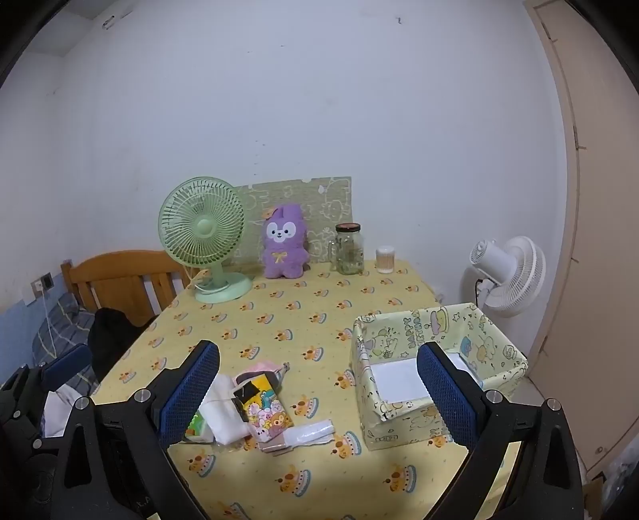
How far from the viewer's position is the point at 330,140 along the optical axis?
2.229ft

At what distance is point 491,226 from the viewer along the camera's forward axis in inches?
29.96

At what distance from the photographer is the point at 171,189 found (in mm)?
725

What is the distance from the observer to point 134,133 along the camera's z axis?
2.067ft

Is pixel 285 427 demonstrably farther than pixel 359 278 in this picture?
No

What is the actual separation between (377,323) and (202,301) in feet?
1.62

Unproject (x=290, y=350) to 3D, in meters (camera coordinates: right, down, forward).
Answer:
(-0.049, 0.136, 0.426)

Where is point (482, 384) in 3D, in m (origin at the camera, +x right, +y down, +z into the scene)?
(0.166, 0.111, 0.190)

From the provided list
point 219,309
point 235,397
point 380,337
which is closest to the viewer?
point 235,397

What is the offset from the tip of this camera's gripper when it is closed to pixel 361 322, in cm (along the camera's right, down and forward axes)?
(5.8, 2.9, 19.6)

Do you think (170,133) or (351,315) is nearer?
(351,315)

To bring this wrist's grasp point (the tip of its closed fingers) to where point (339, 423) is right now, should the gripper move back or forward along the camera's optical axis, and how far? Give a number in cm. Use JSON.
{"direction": "forward", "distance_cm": 14.9}

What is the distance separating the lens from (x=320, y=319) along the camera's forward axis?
0.51 meters

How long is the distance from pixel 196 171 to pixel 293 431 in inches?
31.36

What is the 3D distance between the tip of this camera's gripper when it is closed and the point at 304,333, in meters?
0.35

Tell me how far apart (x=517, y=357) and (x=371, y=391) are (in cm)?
19.1

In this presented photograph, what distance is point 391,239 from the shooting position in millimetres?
794

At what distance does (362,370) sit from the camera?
246mm

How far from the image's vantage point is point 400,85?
594mm

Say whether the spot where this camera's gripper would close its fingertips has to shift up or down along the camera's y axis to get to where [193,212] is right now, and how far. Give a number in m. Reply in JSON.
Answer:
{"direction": "up", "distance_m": 0.175}

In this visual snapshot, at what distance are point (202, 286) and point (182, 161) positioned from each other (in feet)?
1.47

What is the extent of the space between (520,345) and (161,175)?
1.89 metres

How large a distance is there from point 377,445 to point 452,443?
0.10 m

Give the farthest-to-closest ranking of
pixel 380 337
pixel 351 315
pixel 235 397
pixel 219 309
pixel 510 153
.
pixel 510 153
pixel 219 309
pixel 351 315
pixel 380 337
pixel 235 397

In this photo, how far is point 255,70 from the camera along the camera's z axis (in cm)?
57.7

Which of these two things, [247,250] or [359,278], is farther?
[247,250]

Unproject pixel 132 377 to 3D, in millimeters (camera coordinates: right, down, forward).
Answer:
(-353, 196, 341)
